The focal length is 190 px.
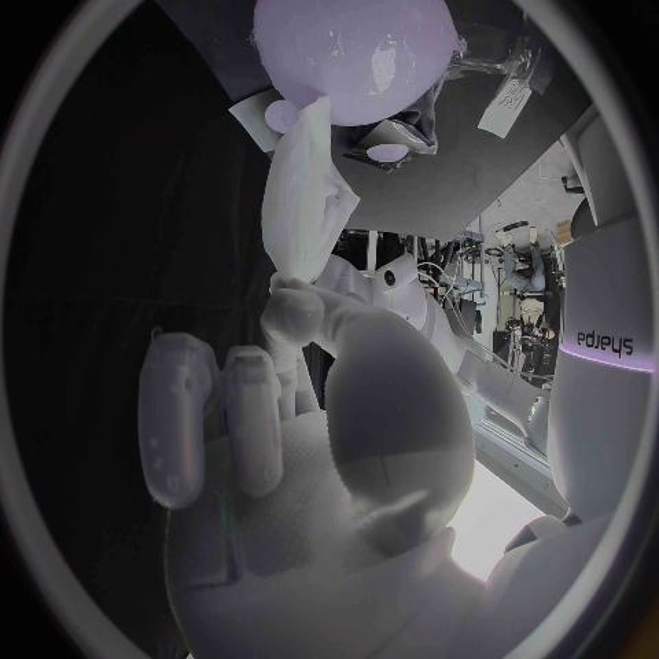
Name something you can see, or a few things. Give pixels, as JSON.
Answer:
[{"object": "mask", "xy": [301, 194]}]

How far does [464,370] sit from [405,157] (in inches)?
16.31

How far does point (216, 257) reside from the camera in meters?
0.618

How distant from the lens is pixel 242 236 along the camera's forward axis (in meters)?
0.754

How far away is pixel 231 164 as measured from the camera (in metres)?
0.580

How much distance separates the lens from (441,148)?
10.79 inches

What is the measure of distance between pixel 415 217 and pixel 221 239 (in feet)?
2.350

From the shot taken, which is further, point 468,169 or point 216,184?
point 216,184

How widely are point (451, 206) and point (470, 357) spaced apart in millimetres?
356

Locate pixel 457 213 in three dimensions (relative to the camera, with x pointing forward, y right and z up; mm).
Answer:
(448, 419, 291)

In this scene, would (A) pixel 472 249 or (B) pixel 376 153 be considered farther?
(A) pixel 472 249

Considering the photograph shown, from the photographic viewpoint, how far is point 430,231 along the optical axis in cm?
58.4

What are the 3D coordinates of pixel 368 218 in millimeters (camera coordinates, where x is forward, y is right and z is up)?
(598, 157, 312)

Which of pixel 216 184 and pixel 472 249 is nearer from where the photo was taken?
pixel 216 184

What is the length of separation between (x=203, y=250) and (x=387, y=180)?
2.014 feet

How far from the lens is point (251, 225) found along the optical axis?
0.812 metres

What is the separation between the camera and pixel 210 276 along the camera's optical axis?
0.603 m

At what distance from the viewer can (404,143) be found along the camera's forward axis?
244 mm
